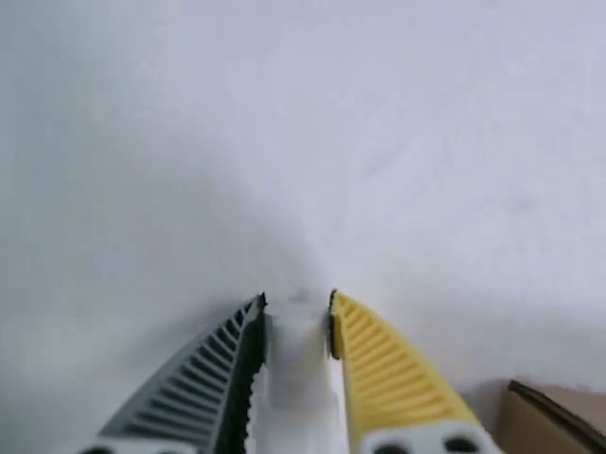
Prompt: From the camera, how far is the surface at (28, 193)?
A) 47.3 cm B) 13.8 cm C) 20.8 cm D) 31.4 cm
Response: B) 13.8 cm

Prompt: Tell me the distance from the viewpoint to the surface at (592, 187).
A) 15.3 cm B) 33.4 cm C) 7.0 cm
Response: A) 15.3 cm

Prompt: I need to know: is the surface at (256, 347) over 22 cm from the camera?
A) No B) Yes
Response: A) No

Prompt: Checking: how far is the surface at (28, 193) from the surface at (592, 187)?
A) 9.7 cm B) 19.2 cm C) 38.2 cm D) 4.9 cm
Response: B) 19.2 cm

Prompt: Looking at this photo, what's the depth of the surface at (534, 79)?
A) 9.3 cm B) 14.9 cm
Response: B) 14.9 cm

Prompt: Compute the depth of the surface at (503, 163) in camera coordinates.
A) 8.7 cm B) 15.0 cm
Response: B) 15.0 cm

